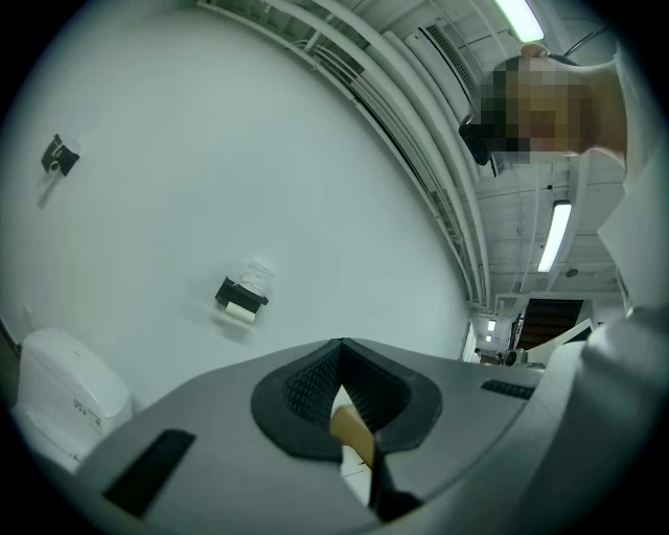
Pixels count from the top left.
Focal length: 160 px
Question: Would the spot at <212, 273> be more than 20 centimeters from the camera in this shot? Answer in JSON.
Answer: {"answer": true}

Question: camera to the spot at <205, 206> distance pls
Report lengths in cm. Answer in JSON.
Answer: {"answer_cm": 46.4}

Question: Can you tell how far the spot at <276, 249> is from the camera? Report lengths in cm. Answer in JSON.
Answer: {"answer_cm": 63.0}

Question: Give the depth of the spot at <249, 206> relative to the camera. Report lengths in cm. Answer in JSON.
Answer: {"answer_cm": 56.2}

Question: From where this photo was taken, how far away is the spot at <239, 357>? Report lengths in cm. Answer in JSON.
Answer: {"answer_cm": 52.8}

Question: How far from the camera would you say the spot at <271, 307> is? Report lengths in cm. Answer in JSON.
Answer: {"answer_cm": 61.6}

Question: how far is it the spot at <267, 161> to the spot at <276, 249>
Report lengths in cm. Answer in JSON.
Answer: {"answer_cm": 39.9}

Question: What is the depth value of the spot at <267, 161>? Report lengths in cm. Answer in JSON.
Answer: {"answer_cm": 59.1}

